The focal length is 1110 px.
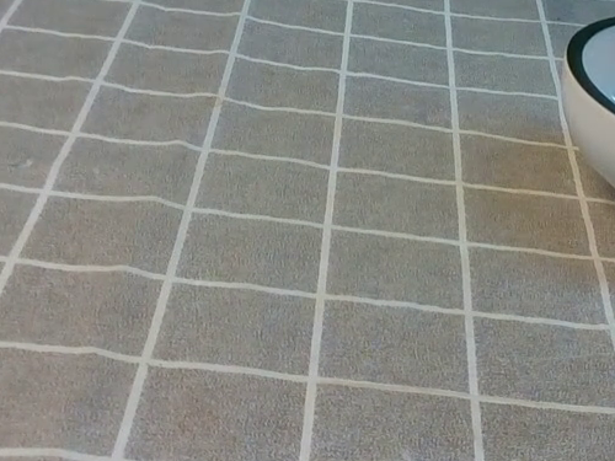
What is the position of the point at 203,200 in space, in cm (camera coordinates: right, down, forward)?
(-3.5, -1.0, 38.3)

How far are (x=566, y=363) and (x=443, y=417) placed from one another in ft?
0.159

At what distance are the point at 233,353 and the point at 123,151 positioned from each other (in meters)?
0.109

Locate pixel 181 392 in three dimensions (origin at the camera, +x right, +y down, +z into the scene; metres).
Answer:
(-0.034, 0.044, 0.308)

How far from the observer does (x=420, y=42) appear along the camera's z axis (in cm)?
50.0

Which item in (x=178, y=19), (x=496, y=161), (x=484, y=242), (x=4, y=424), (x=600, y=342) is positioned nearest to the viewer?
(x=4, y=424)

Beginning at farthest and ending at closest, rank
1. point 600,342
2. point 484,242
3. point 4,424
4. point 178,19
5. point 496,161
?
point 178,19, point 496,161, point 484,242, point 600,342, point 4,424

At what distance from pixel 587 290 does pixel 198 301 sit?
128mm

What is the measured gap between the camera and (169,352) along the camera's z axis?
32.1cm

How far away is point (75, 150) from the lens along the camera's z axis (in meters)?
0.399

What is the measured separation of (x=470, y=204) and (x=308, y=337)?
0.324ft

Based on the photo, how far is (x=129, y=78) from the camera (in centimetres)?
44.5

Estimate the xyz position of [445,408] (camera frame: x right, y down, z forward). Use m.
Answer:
(0.039, 0.051, 0.312)

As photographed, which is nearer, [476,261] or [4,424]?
[4,424]

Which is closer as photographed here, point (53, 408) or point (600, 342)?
point (53, 408)

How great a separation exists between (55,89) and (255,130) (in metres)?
0.076

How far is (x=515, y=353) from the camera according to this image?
1.097 ft

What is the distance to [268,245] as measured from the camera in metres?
0.366

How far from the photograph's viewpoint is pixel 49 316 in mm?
328

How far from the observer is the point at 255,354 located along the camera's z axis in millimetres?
323

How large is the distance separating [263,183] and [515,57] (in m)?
0.164

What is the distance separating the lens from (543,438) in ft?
1.005

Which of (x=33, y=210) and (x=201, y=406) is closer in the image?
(x=201, y=406)
